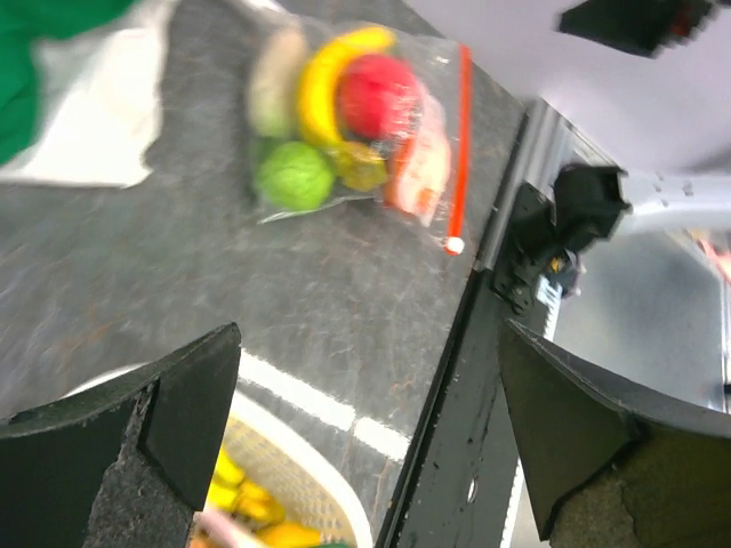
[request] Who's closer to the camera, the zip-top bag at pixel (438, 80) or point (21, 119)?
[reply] point (21, 119)
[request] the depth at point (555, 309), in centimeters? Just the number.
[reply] 61.1
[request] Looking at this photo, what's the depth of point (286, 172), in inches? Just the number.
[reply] 16.0
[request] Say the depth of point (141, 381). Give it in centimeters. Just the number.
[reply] 9.4
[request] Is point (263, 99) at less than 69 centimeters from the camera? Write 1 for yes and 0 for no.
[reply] 1
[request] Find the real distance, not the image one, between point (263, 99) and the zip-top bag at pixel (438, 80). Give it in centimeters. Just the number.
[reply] 19.0
